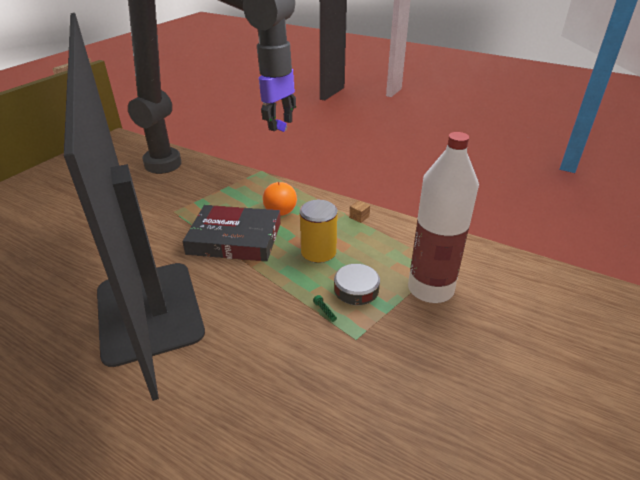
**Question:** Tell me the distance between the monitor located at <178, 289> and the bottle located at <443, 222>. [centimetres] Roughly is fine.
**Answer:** about 50 centimetres

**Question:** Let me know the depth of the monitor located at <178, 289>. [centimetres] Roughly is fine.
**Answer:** about 90 centimetres

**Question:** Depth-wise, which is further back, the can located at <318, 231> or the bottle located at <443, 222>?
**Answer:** the can

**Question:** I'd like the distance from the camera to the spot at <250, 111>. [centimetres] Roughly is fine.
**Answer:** about 375 centimetres

